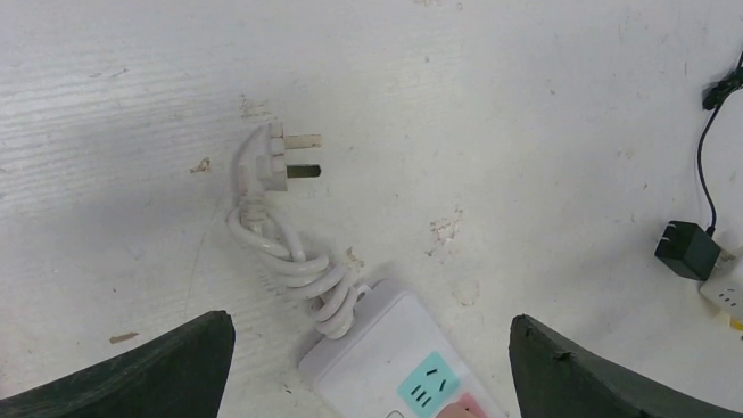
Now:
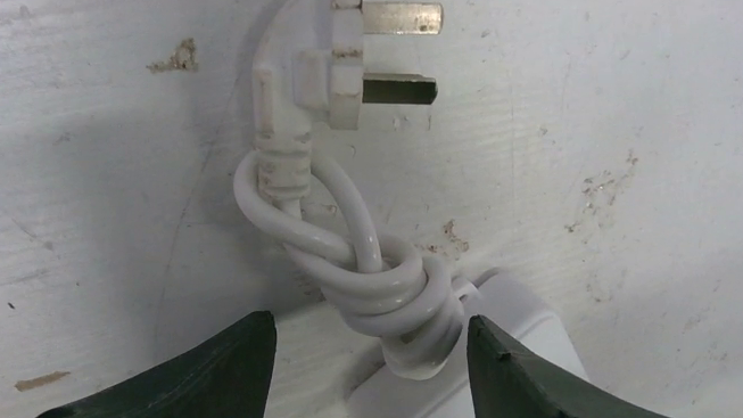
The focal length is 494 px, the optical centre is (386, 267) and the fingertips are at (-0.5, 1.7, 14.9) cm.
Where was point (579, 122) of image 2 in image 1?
[417, 190]
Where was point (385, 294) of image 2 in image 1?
[306, 273]
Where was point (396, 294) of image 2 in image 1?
[312, 274]
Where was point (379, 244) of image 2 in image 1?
[303, 248]
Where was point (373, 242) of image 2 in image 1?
[299, 245]
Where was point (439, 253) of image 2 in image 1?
[346, 267]
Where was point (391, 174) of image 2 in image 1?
[312, 221]
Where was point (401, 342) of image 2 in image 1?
[321, 307]
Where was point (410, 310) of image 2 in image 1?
[320, 283]
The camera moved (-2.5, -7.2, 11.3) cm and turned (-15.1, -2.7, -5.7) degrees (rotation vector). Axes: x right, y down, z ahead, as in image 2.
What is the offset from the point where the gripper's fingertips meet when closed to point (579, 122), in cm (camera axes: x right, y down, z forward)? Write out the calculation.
Match in image 1: (417, 190)
Lens distortion: small
Without the rotation = (417, 190) rotated by (15.1, 2.7, 5.7) degrees = (459, 52)
Parallax in x = 459 - 579 = -120 px
Pixels from centre = 459 - 386 = 73 px
Depth = (focal length · move right - pixels from centre · move ahead) / parallax = (494 · (-2.5) - 73 · 11.3) / (-120) = (-1235 - 824.9) / (-120) = -2059.9 / (-120) = 17.2 cm
Right of the camera = (x - centre x) · depth / focal length = (579 - 386) · 17.2 / 494 = 6.7 cm
Down from the camera = (y - centre y) · depth / focal length = (122 - 267) · 17.2 / 494 = -5.0 cm
Offset = (right, down, depth) - fingertips = (6.7, -5.0, 17.2) - (-0.5, 1.7, 14.9) = (7.2, -6.7, 2.3) cm
Between the fingers? no
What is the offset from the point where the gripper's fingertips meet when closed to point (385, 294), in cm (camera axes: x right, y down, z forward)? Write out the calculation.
Match in image 1: (306, 273)
Lens distortion: small
Without the rotation = (306, 273) rotated by (15.1, 2.7, 5.7) degrees = (334, 134)
Parallax in y = 134 - 294 = -160 px
Pixels from centre = 134 - 267 = -133 px
Depth = (focal length · move down - pixels from centre · move ahead) / parallax = (494 · (-7.2) - (-133) · 11.3) / (-160) = (-3556.8 - (-1502.9)) / (-160) = -2053.9 / (-160) = 12.8 cm
Right of the camera = (x - centre x) · depth / focal length = (385 - 386) · 12.8 / 494 = 0.0 cm
Down from the camera = (y - centre y) · depth / focal length = (294 - 267) · 12.8 / 494 = 0.7 cm
Offset = (right, down, depth) - fingertips = (0.0, 0.7, 12.8) - (-0.5, 1.7, 14.9) = (0.5, -1.0, -2.1) cm
Between the fingers? no
